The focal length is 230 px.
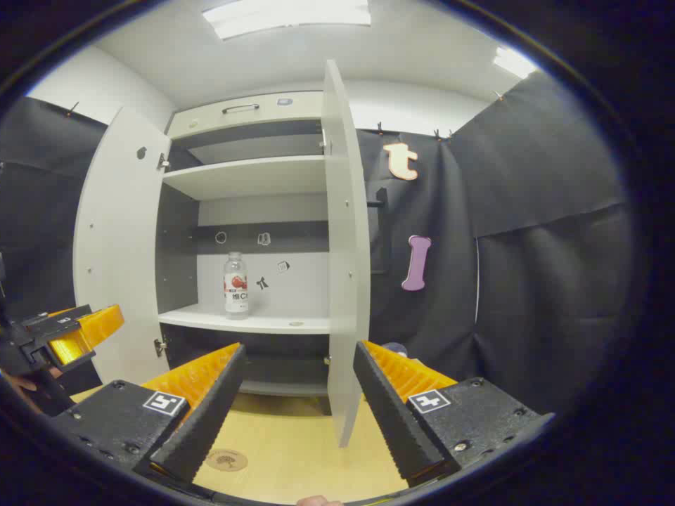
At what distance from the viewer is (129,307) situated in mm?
338

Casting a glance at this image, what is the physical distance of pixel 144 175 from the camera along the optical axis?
0.385m

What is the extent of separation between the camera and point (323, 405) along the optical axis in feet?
1.724

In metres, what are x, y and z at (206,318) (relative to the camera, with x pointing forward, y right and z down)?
(0.521, -0.355, 0.207)

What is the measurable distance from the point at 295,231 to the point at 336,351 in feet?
1.697

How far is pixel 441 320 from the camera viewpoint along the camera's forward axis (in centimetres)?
108.5

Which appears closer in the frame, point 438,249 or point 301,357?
point 301,357

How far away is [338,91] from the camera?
265 mm

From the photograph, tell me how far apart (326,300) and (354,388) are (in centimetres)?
54.3

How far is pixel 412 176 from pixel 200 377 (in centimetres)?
126.8

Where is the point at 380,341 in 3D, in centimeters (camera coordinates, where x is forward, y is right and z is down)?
(105.9, 23.7, 50.2)

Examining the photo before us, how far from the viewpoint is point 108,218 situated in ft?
0.916

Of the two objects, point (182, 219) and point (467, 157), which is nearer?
point (182, 219)

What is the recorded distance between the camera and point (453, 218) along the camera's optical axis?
110.7 centimetres

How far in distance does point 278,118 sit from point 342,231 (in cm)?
46.2

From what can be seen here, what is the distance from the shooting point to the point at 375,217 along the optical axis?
41.93 inches

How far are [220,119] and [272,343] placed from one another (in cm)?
91.7

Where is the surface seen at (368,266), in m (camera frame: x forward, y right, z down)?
(0.247, 0.034, 0.017)

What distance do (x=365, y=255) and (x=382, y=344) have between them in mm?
993

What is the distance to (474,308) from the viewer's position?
3.539ft

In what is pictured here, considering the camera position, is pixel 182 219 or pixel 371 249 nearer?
pixel 182 219

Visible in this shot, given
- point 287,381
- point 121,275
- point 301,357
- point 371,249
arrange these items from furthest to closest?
point 371,249 > point 301,357 > point 287,381 > point 121,275

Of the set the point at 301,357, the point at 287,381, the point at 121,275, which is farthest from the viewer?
the point at 301,357
